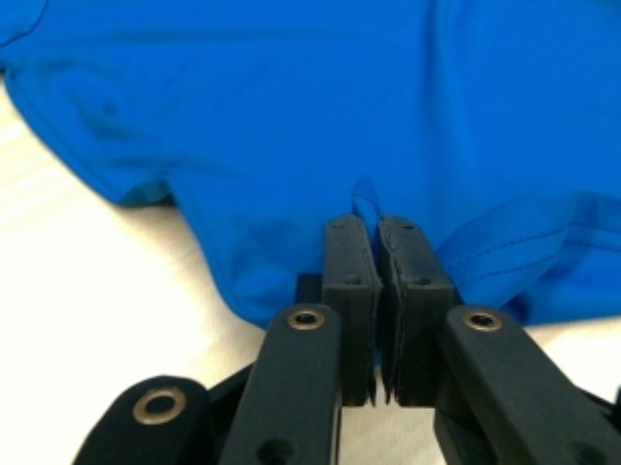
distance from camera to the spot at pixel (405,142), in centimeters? 18.2 cm.
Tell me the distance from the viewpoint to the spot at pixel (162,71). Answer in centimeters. 20.3 cm.
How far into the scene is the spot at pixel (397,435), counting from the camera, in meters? 0.118 m.
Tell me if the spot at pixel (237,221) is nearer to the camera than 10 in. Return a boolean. True
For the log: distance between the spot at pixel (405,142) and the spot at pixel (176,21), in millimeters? 135 mm.
